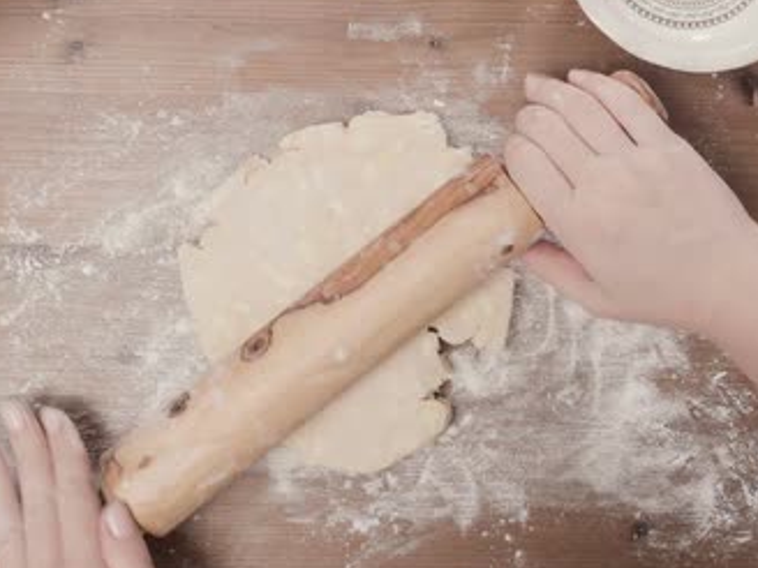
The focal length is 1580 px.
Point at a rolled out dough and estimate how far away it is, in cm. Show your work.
Pixel: (320, 238)
Edges: (296, 132), (394, 460)
Size in the image = √((394 − 296)² + (460 − 132)²) = 342 px
Actual size ≈ 19.8 cm
Distance from the camera = focal length × actual size ÷ size in the image = 1580 × 19.8 ÷ 342 = 91.5 cm
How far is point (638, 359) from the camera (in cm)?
92.9
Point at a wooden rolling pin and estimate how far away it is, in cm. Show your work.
Pixel: (324, 345)
Edges: (125, 502), (648, 86)
Size in the image = √((648 − 125)² + (502 − 86)²) = 668 px
Actual size ≈ 36.3 cm
Distance from the camera = focal length × actual size ÷ size in the image = 1580 × 36.3 ÷ 668 = 85.9 cm
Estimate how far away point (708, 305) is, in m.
0.83
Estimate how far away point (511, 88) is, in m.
0.93
